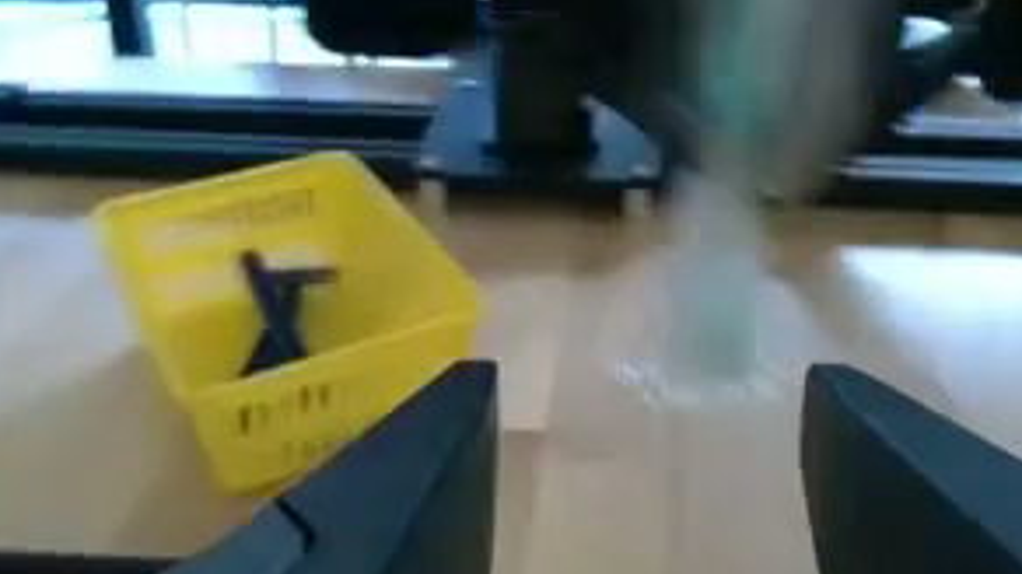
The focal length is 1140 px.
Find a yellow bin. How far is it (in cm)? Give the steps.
Location: (309, 208)
Endpoints: (160, 359), (420, 229)
Size in pixels = sqrt((420 - 160)^2 + (359 - 229)^2) = 291 px
Real size ≈ 12.0 cm
Distance from the camera = focal length * real size / size in pixels = 1140 * 12.0 / 291 = 47.0 cm
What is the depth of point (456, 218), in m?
0.582
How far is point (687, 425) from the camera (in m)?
0.435
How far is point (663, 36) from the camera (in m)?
0.199
